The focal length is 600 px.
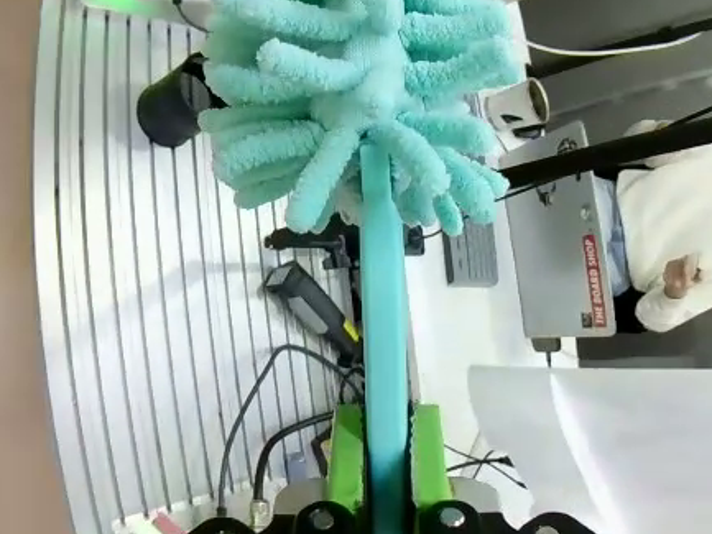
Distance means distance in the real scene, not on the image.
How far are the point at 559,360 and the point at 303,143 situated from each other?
1.102 meters

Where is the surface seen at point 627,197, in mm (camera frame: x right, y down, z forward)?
(809, -208, 1651)

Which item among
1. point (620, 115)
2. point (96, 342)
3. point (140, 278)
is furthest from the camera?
point (620, 115)

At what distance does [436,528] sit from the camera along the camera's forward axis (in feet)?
0.328

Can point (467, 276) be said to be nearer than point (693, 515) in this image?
No

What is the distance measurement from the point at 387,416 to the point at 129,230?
574 millimetres

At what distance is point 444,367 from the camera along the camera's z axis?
2.806 feet

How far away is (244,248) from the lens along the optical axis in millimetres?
755

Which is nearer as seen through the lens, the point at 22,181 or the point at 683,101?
the point at 22,181

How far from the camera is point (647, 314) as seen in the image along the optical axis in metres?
1.582

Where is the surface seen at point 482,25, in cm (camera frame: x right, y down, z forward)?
(2.9, -5.6, 12.9)

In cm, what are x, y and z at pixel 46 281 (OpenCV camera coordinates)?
(-31.5, 1.4, 55.4)

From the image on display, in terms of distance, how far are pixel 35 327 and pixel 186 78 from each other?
34.1 centimetres

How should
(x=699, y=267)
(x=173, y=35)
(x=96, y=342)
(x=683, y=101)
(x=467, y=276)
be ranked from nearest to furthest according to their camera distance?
(x=96, y=342) → (x=173, y=35) → (x=467, y=276) → (x=699, y=267) → (x=683, y=101)

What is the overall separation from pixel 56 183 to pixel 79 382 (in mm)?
211

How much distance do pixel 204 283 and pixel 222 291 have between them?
2.7 centimetres

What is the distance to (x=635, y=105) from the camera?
225.6 centimetres

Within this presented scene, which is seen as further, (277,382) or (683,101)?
(683,101)

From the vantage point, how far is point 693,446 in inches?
22.26

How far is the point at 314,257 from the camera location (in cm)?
82.2

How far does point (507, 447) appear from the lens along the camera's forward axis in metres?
0.732

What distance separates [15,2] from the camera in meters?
0.416

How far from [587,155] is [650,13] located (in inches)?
88.18
